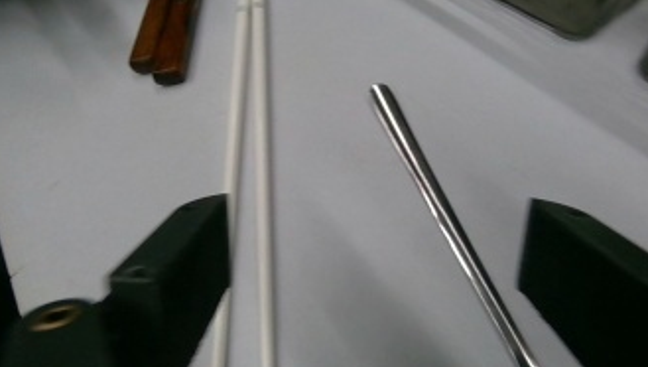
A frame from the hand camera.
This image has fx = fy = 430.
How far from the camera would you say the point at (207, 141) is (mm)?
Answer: approx. 206 millimeters
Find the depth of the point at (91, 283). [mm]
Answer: approx. 177 millimeters
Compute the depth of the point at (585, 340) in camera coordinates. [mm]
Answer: approx. 76 millimeters
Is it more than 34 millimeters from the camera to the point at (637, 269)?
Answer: yes
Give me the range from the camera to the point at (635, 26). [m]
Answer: approx. 0.187 meters
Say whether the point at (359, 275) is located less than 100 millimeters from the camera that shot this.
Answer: no
